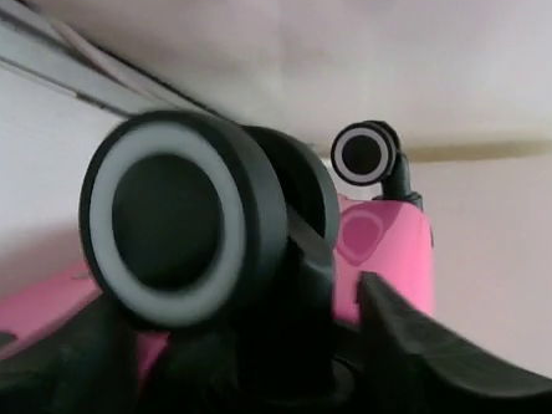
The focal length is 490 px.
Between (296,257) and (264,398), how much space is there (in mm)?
35

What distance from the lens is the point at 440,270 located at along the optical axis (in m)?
0.827

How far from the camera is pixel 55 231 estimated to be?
305 mm

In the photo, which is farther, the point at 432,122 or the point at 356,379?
the point at 432,122

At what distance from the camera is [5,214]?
269 millimetres

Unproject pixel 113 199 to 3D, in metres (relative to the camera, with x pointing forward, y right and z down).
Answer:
(0.101, -0.034, -0.001)

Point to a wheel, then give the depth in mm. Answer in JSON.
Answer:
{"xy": [179, 221], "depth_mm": 98}

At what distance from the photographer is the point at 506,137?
0.671 metres

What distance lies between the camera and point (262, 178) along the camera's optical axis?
9.9 cm

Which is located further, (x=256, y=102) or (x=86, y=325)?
(x=256, y=102)

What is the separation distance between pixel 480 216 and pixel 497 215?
0.027 meters

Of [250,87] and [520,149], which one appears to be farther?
[520,149]

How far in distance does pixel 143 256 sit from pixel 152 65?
0.332 metres

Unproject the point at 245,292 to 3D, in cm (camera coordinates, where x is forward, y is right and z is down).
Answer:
(9.6, -0.6, 1.7)

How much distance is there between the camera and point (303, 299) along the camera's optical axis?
0.369ft

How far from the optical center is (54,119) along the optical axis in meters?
0.308

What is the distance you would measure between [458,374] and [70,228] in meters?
0.299

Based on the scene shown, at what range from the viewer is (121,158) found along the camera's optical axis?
0.100 m
